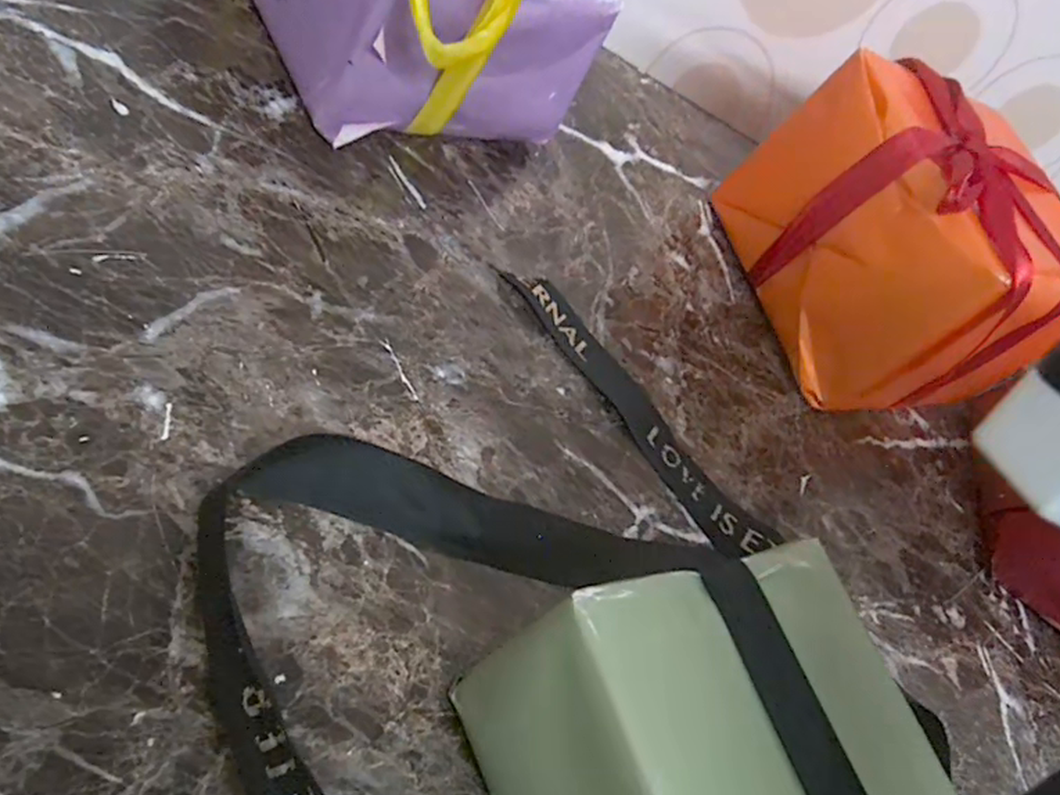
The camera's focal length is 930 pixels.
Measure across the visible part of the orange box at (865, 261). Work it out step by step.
Actual span ≈ 16.8 cm
Endpoints: (773, 325), (1025, 152)
Span in the image = √((1025 - 773)² + (325 - 152)²) = 306 px
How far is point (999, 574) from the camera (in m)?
0.519
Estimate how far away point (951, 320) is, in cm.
44.5
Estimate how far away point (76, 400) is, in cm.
26.6
